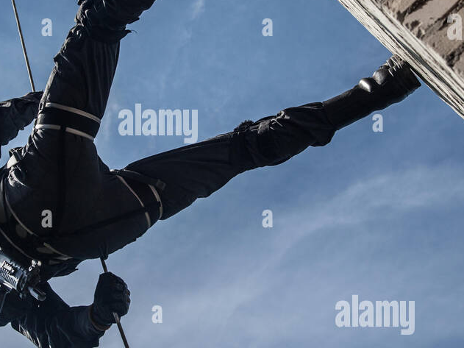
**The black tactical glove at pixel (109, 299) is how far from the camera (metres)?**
About 2.10 m

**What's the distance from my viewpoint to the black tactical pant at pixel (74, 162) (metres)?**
About 1.75 m

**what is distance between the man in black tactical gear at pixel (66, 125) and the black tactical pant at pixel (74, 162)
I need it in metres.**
About 0.10 m

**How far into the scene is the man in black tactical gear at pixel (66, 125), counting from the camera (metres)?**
About 1.71 m

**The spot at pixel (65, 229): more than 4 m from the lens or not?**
No

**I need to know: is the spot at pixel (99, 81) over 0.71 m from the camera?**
Yes

